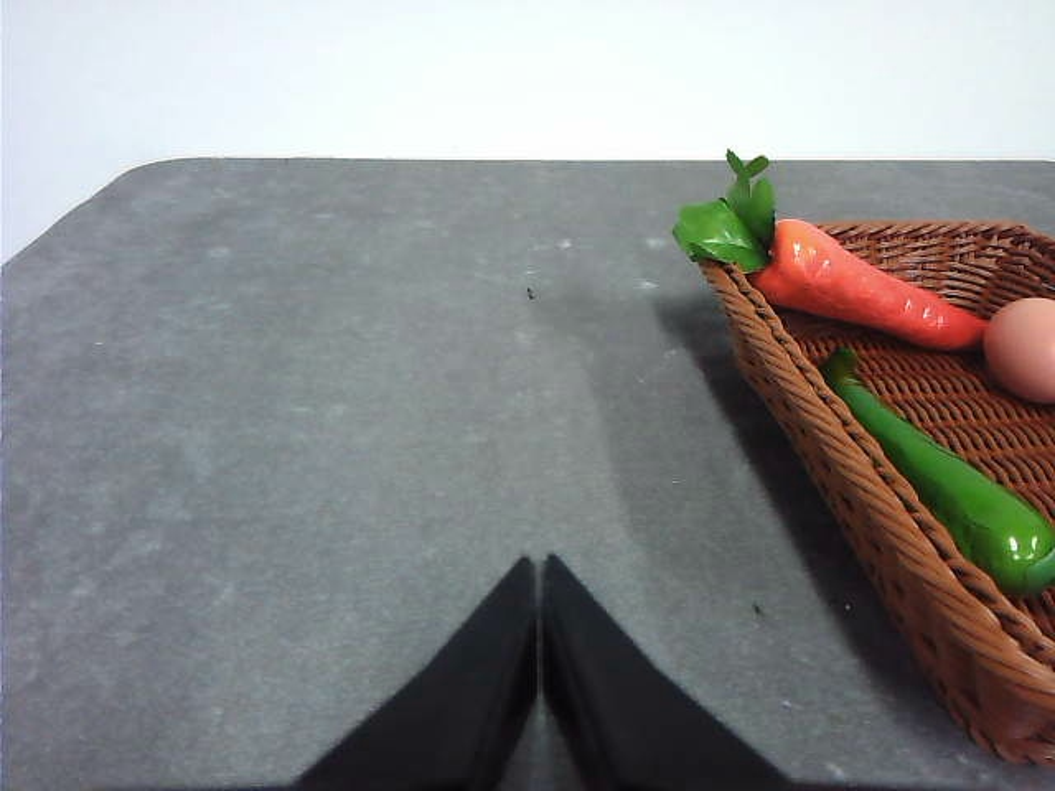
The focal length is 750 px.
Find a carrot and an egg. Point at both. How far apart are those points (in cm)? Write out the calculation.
Carrot: at (793, 262), depth ≈ 36.3 cm
Egg: at (1019, 333), depth ≈ 34.9 cm
Difference across the image ≈ 10.6 cm
Depth difference = 36.3 - 34.9 = 1.4 cm
Straight-line distance = sqrt(difference across the image^2 + depth difference^2) = sqrt(10.6^2 + 1.4^2) = 10.7 cm
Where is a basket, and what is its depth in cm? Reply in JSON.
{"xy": [983, 643], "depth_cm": 18.6}
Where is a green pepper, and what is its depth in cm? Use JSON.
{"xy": [1001, 534], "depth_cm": 24.6}
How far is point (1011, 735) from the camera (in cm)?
20.6
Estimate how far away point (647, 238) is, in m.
0.57
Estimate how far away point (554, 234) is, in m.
0.57
